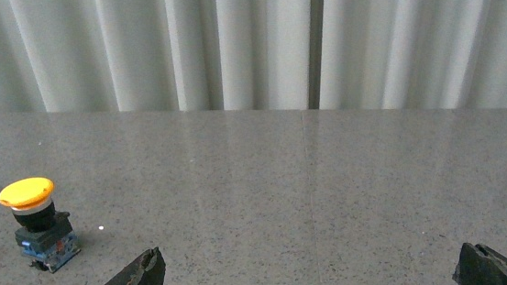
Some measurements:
**Question:** distance gripper fingertips→the yellow button located at (27, 193) (cm)?
**Answer:** 27.3 cm

